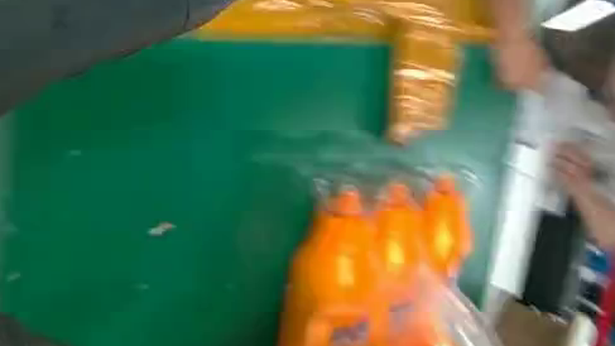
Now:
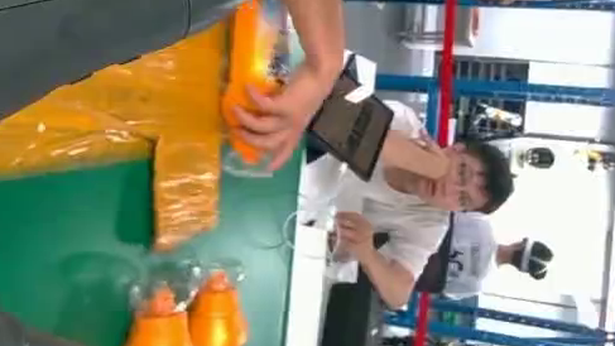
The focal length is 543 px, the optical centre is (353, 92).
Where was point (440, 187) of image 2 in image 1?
out of view
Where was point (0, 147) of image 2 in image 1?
[268, 8]
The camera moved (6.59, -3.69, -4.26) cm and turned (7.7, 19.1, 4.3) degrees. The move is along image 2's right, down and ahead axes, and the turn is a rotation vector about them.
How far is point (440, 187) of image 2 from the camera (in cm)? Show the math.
In image 1: out of view, so can't triangulate
Estimated depth ≈ 119.0 cm
